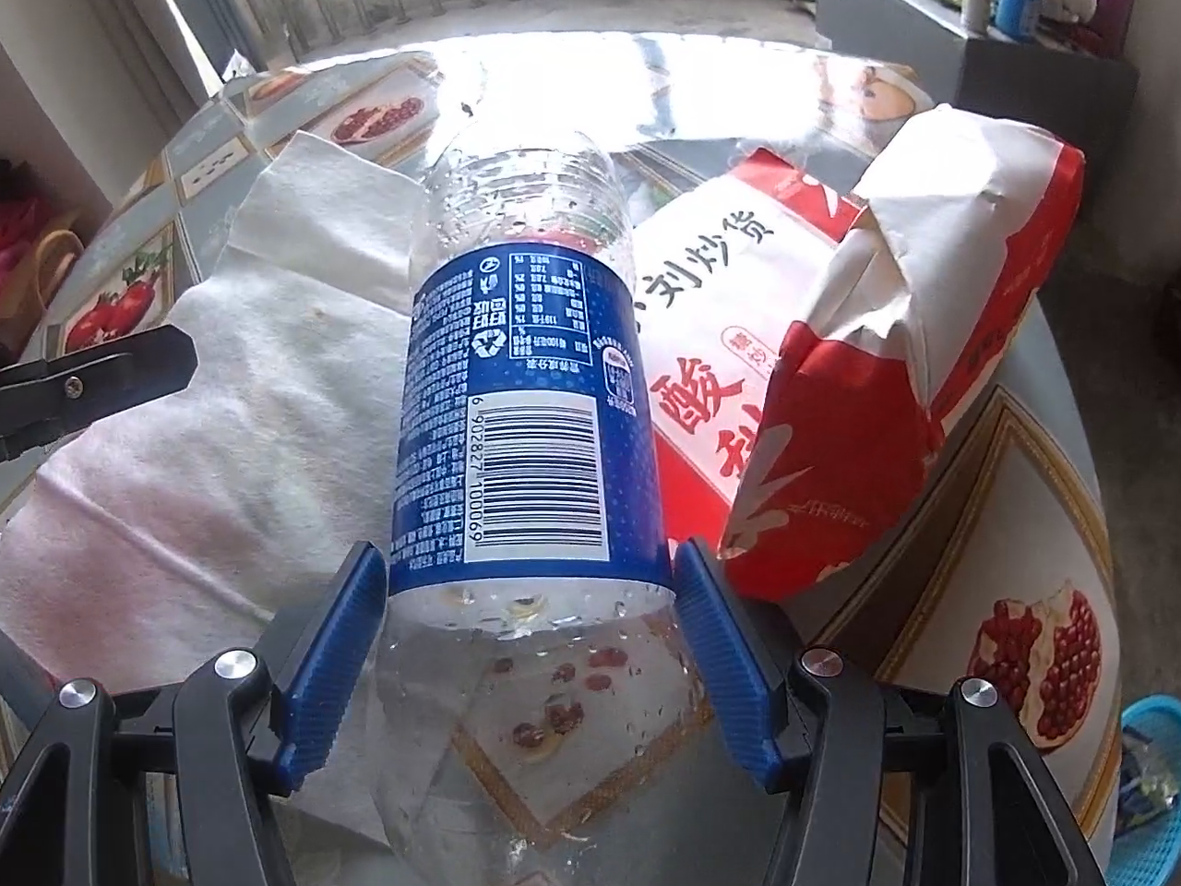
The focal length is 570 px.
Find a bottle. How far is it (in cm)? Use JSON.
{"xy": [539, 686], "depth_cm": 13.8}
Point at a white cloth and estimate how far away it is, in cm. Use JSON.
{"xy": [210, 507], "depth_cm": 12.9}
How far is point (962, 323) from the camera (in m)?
0.067
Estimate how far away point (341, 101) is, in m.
0.347
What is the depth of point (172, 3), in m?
0.712
